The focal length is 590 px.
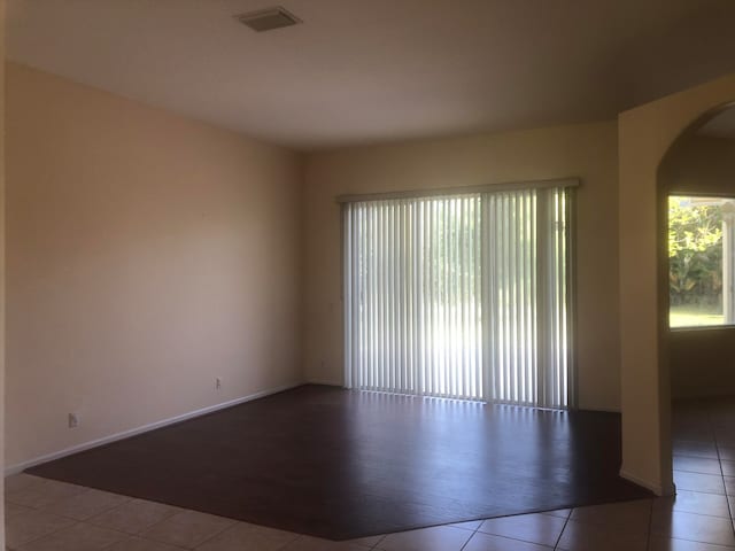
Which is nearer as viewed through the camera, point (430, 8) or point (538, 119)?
point (430, 8)

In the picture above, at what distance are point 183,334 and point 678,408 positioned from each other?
5057 mm

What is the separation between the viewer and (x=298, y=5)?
332cm

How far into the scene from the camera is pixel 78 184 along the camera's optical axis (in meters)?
4.68

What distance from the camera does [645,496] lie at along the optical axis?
3.63m

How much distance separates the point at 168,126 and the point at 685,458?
518cm

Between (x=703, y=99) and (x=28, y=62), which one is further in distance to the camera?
(x=28, y=62)

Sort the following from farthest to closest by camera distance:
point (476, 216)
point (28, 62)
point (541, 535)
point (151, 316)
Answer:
point (476, 216)
point (151, 316)
point (28, 62)
point (541, 535)

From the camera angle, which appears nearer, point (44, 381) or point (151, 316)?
point (44, 381)

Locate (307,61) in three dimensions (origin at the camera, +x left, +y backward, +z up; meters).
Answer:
(0.43, -4.20, 1.53)

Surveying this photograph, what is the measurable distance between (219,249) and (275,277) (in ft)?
3.33

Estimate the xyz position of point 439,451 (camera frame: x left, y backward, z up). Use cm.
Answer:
(-57, -464, -139)

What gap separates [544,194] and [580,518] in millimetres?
3599

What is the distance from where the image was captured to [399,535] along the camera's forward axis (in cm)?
316

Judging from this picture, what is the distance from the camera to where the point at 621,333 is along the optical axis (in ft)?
13.0

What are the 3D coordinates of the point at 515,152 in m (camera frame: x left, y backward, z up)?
(-1.57, -6.27, 1.31)

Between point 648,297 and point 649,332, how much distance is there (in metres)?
0.22

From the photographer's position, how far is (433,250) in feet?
21.9

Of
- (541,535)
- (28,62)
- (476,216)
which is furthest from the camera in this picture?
(476,216)

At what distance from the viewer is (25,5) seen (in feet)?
10.8

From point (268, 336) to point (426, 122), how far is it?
3.02m

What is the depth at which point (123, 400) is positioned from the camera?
16.6 ft

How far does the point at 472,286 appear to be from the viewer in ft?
21.1
